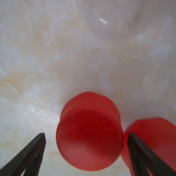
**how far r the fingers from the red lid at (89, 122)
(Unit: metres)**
About 0.023 m.

